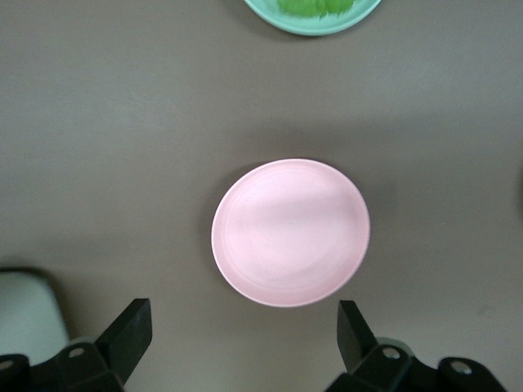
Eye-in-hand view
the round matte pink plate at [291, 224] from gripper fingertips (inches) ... 10.4
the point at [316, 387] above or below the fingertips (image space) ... below
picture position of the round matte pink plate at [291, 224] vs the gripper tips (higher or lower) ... higher
